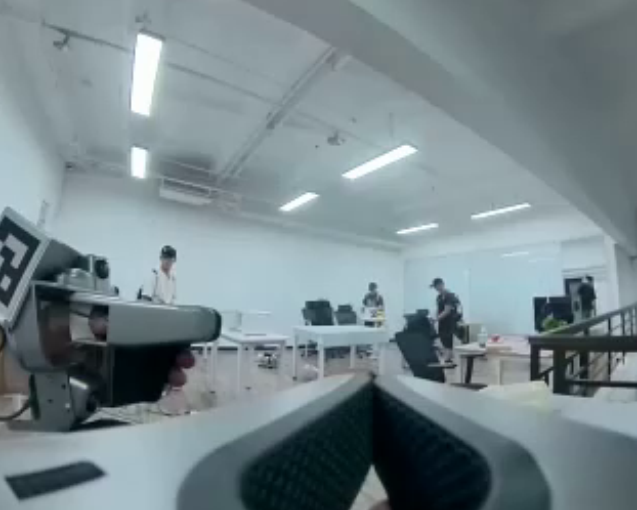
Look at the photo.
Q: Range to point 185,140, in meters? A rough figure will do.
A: Estimated at 4.42 meters.
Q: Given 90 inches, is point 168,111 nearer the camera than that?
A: No.
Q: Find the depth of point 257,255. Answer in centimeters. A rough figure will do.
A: About 593 centimeters from the camera.
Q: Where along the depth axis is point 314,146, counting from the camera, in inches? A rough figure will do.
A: 182 inches.
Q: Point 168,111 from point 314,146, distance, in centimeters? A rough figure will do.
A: About 213 centimeters.
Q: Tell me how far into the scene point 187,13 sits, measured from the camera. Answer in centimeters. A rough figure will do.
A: Estimated at 212 centimeters.
